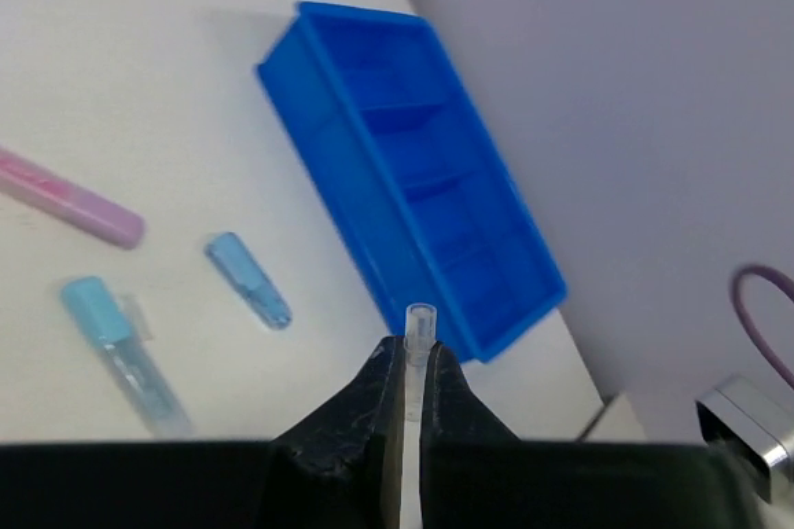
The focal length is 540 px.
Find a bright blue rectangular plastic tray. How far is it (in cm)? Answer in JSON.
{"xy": [364, 88], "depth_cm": 59.7}
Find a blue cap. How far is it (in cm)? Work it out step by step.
Location: (87, 298)
Edge pixels: (75, 280), (115, 342)
Apparent size = sqrt((115 - 75)^2 + (342 - 280)^2) = 74 px
True size: about 4.4 cm
Distance from the camera = focal length * true size / apparent size = 540 * 4.4 / 74 = 32.1 cm
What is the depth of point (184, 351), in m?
0.367
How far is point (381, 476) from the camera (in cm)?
7.6
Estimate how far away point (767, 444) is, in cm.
21.6
